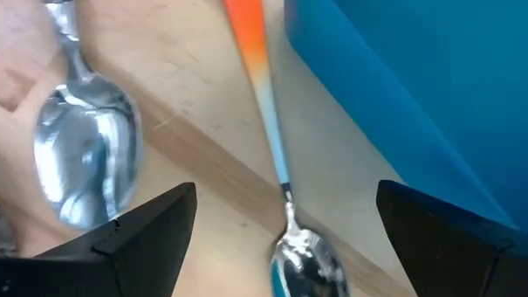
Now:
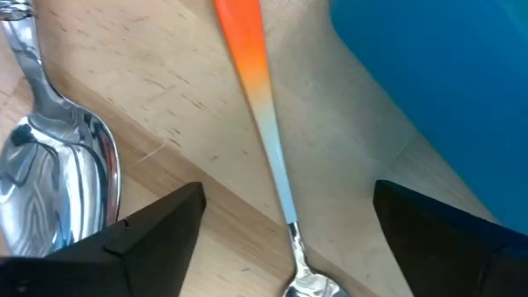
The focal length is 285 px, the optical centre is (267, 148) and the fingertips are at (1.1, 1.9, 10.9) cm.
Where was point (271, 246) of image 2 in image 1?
[267, 204]
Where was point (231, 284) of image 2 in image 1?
[231, 237]
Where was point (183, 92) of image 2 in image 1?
[194, 70]
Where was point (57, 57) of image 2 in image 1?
[89, 36]
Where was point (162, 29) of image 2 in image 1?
[178, 16]
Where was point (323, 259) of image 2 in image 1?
[310, 217]
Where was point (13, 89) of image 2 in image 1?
[50, 63]
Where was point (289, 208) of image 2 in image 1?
[283, 172]
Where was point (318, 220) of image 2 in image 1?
[306, 184]
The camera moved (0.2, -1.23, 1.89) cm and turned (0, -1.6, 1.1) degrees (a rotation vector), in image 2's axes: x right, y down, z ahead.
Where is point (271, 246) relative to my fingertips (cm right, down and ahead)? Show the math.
Same point in image 1: (267, 204)
Lens distortion: small
With the camera's turn undone = (267, 204) rotated by (0, 1.6, -1.1) degrees = (276, 204)
Disparity in y = 204 - 246 = -42 px
Pixels from centre = 204 - 148 = 56 px
Depth = (focal length · move down - pixels from centre · move ahead) / disparity = (285 · (-1.23) - 56 · 1.89) / (-42) = (-350.55 - 105.84) / (-42) = -456.39 / (-42) = 10.9 cm
Right of the camera = (x - centre x) · depth / focal length = (271 - 267) · 10.9 / 285 = 0.2 cm
Down from the camera = (y - centre y) · depth / focal length = (246 - 148) · 10.9 / 285 = 3.7 cm
Offset = (right, down, depth) - fingertips = (0.2, 3.7, 10.9) - (1.1, 1.9, 10.9) = (-0.9, 1.8, 0.0) cm
Between the fingers? maybe
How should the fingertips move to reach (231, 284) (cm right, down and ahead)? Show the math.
Same point in image 1: (231, 237)
Lens distortion: small
With the camera's turn undone = (231, 237) rotated by (0, 1.6, -1.1) degrees = (241, 237)
Disparity in y = 237 - 284 = -47 px
Pixels from centre = 237 - 148 = 89 px
Depth = (focal length · move down - pixels from centre · move ahead) / disparity = (285 · (-1.23) - 89 · 1.89) / (-47) = (-350.55 - 168.21) / (-47) = -518.76 / (-47) = 11.0 cm
Right of the camera = (x - centre x) · depth / focal length = (231 - 267) · 11.0 / 285 = -1.4 cm
Down from the camera = (y - centre y) · depth / focal length = (284 - 148) · 11.0 / 285 = 5.2 cm
Offset = (right, down, depth) - fingertips = (-1.4, 5.2, 11.0) - (1.1, 1.9, 10.9) = (-2.5, 3.3, 0.1) cm
Between the fingers? no
